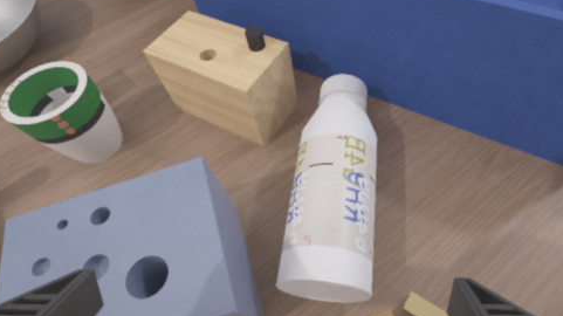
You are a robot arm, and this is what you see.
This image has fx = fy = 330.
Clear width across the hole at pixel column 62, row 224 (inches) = 0.2
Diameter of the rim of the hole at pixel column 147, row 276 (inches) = 0.7
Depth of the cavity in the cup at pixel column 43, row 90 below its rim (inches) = 1.9
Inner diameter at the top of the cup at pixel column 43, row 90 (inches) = 1.6
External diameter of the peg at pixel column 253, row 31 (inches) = 0.4
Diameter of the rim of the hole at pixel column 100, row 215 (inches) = 0.3
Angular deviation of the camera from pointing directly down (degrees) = 35
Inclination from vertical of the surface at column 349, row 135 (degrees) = 72
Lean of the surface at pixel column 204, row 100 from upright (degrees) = 0
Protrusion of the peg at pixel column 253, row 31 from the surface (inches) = 0.4
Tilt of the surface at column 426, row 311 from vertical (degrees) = 90
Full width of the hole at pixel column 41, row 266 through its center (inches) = 0.3
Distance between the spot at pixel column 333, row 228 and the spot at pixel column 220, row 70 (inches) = 4.6
